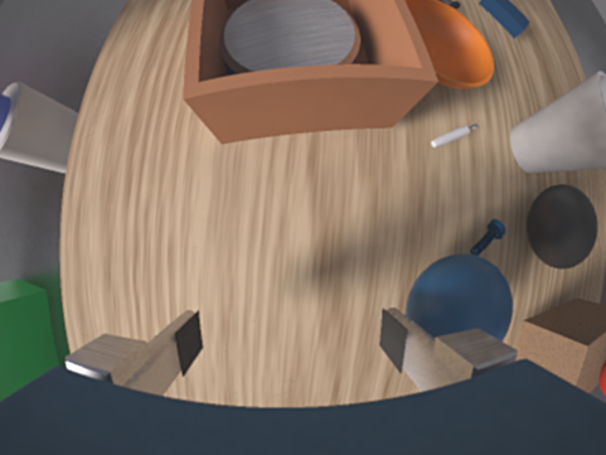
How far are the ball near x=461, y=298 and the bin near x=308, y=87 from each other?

Roughly 11.8 cm

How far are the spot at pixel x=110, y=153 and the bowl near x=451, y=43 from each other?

Roughly 29.0 cm

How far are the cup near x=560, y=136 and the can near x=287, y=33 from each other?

Roughly 19.1 cm

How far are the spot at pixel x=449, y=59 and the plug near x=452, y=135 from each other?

Roughly 7.4 cm

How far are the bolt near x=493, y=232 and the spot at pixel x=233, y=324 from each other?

Roughly 19.2 cm

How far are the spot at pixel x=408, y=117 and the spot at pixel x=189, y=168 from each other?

Roughly 15.3 cm

